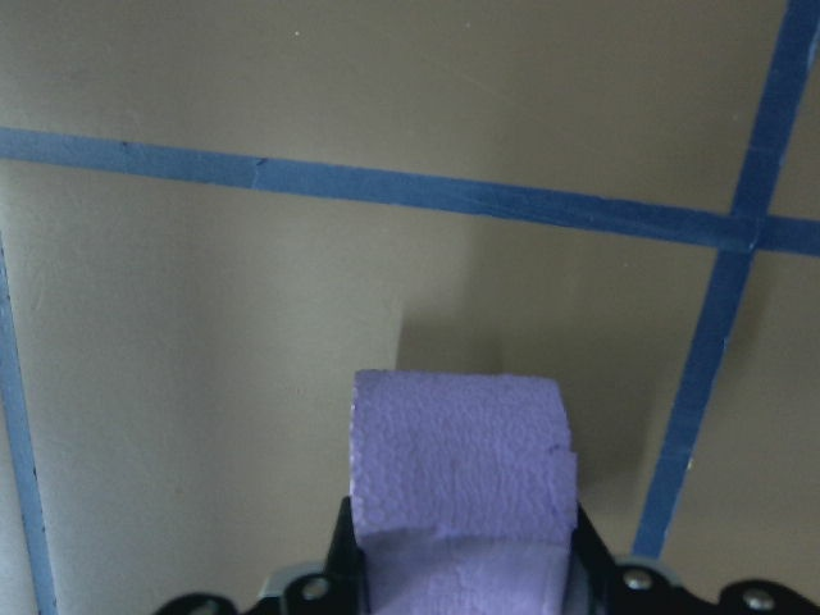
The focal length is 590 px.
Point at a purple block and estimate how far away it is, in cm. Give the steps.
Position in the image: (463, 460)
Endpoints: (351, 492), (575, 492)
Size in the image = 575 - 351 = 224 px
True size: about 5.3 cm
Depth = focal length * true size / size in the image = 590 * 5.3 / 224 = 14.0 cm
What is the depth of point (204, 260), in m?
0.192
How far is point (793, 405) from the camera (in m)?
0.179
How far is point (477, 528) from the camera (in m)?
0.135
